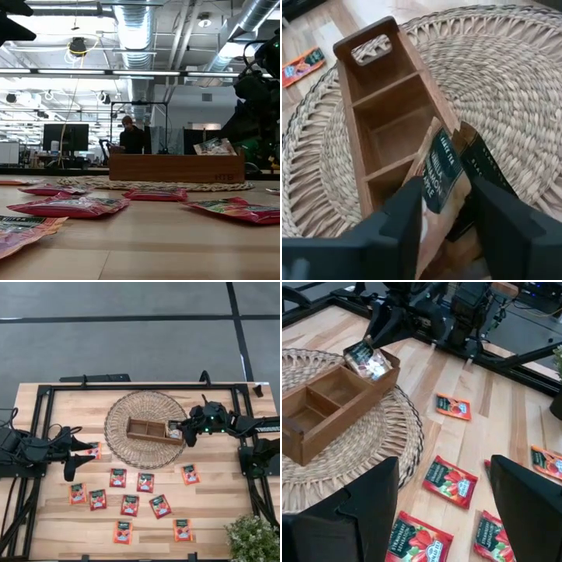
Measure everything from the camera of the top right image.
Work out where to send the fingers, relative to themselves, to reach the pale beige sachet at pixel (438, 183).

0.4 cm left, 0.3 cm up, 0.5 cm back

